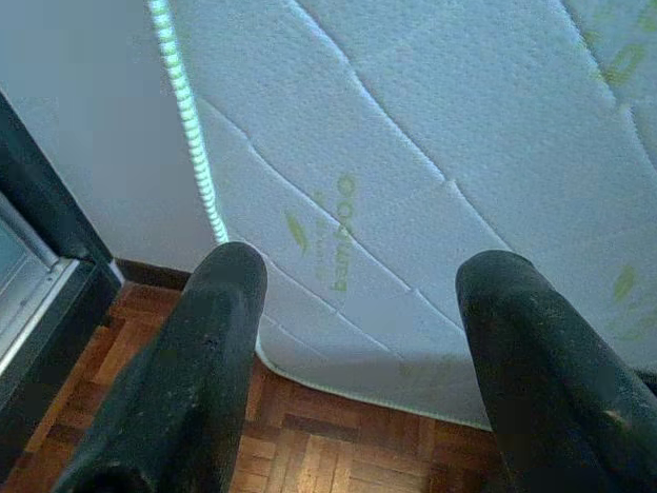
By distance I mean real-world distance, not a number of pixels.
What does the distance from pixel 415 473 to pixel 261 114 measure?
621 mm

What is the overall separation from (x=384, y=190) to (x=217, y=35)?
0.489 ft

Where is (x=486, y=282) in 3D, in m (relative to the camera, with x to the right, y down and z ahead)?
(0.033, 0.008, 0.089)

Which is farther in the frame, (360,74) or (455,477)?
(455,477)

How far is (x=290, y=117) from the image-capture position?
27.9cm

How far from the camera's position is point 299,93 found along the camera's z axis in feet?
0.860

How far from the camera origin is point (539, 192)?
285 mm

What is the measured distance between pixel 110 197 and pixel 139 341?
29.9 centimetres

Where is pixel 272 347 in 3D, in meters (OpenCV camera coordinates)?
(-0.082, 0.146, 0.623)

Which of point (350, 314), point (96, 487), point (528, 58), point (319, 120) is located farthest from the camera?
point (350, 314)

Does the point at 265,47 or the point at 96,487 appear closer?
the point at 96,487

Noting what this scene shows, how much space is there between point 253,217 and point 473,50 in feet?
0.739

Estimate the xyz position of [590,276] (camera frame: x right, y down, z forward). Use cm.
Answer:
(21.5, 2.5, 34.9)

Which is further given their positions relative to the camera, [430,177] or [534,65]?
[430,177]

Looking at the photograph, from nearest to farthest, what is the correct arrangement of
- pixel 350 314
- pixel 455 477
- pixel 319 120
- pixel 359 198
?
pixel 319 120, pixel 359 198, pixel 350 314, pixel 455 477

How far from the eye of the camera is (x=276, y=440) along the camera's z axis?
702mm

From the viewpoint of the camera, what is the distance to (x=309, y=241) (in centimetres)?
39.1

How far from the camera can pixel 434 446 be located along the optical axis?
2.291 feet

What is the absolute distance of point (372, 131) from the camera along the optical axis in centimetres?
27.3

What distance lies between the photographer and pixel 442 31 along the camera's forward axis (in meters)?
0.214

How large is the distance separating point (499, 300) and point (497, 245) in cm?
27.8

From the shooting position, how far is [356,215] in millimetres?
345

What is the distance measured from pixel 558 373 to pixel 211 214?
35.2 cm
